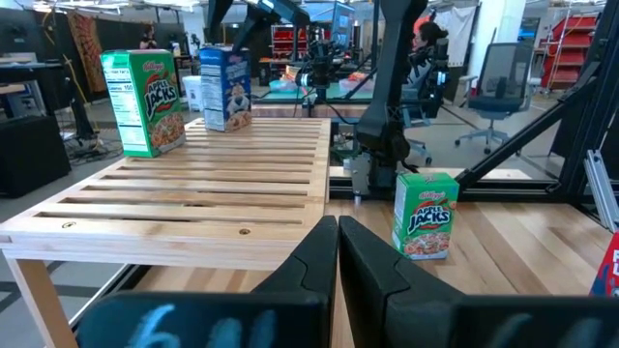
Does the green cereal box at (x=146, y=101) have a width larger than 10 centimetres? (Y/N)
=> N
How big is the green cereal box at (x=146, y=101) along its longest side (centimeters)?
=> Around 12.1 centimetres
